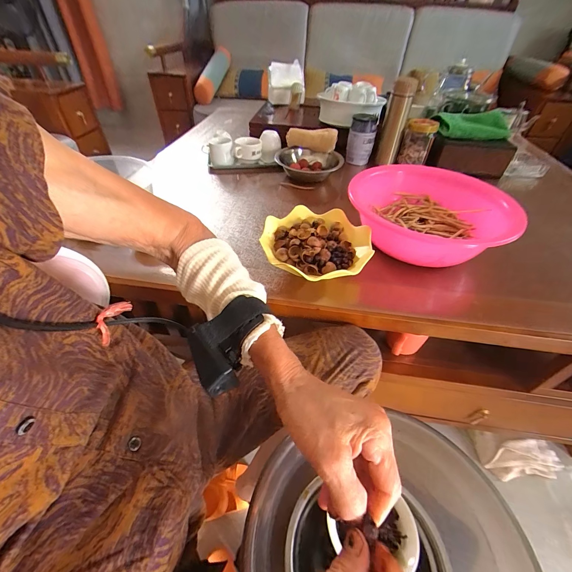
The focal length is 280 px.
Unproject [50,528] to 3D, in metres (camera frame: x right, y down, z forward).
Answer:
(-0.178, 0.183, 0.211)

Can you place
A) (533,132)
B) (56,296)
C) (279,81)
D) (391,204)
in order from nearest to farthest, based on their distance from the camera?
(56,296) < (391,204) < (279,81) < (533,132)

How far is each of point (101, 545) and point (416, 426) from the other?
0.31m

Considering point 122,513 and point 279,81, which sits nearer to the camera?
point 122,513

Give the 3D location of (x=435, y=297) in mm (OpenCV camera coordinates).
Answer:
(266, 21, 499)

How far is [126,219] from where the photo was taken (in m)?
0.24

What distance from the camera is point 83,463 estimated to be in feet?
0.79

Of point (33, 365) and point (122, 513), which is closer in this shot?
point (33, 365)

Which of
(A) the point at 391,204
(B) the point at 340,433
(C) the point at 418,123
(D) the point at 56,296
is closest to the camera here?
(B) the point at 340,433

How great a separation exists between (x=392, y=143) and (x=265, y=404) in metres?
0.93

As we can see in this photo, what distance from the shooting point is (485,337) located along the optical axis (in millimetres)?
454

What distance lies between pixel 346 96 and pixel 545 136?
1671 mm

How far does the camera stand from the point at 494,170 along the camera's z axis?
87.3 centimetres

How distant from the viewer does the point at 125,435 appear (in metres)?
0.26

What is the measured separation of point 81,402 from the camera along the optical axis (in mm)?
238

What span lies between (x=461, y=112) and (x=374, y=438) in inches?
45.53

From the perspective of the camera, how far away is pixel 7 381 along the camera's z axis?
0.568ft

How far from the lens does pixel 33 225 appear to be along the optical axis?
18.2 cm

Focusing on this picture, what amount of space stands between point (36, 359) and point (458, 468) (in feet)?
1.29

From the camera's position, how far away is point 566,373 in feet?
1.70

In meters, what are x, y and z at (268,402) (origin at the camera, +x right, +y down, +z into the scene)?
(-0.027, 0.174, 0.419)

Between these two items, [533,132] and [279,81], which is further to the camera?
[533,132]

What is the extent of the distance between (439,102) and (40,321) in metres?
1.30
